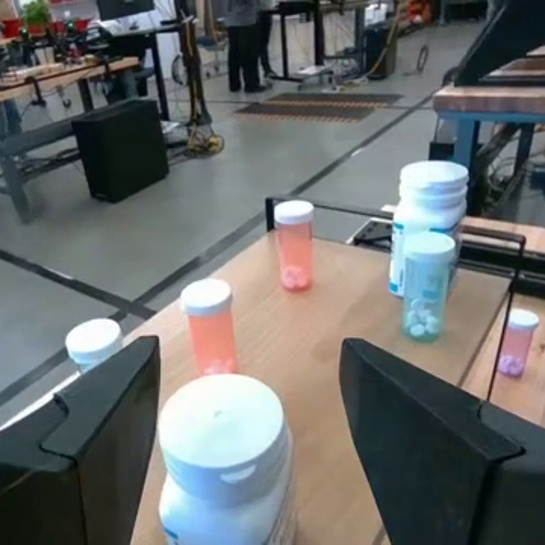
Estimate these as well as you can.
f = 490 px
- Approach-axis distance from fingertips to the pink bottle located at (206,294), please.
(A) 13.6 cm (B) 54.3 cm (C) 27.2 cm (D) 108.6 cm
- A
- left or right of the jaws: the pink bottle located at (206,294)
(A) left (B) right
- A
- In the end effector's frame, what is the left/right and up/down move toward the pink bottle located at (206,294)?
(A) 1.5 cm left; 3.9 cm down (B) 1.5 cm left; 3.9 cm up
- A
